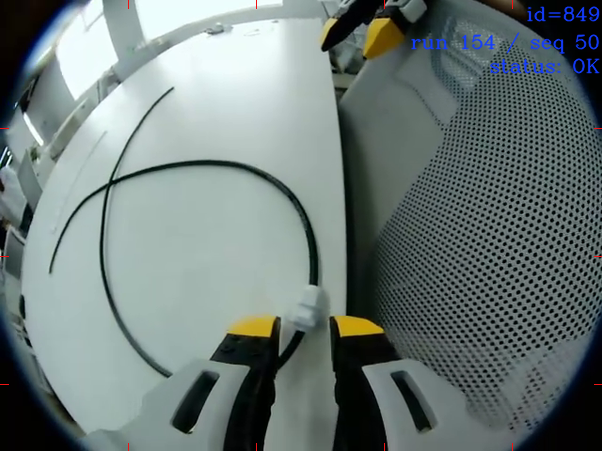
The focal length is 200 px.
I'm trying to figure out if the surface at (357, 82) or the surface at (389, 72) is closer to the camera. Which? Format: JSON {"result": "surface at (389, 72)"}
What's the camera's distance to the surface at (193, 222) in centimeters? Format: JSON {"result_cm": 16.6}
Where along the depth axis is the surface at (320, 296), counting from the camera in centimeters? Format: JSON {"result_cm": 12.9}
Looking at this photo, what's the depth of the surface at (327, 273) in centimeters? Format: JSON {"result_cm": 14.9}
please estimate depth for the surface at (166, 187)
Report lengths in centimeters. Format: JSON {"result_cm": 18.4}
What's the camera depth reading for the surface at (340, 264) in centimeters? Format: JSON {"result_cm": 15.2}
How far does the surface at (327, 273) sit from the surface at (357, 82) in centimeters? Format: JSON {"result_cm": 24.4}
